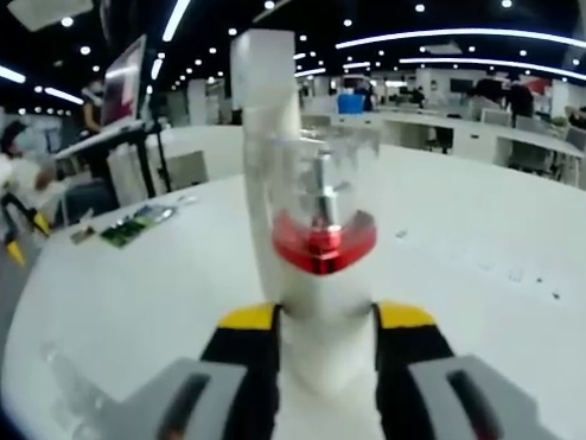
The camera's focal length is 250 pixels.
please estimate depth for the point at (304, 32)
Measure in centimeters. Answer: 417.0 centimeters
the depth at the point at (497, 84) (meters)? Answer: 2.306 meters
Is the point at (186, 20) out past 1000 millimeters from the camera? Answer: yes
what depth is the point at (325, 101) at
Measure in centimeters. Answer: 311.7 centimeters
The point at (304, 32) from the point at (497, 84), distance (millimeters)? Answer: 3953 millimeters
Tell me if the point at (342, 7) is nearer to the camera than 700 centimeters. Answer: yes
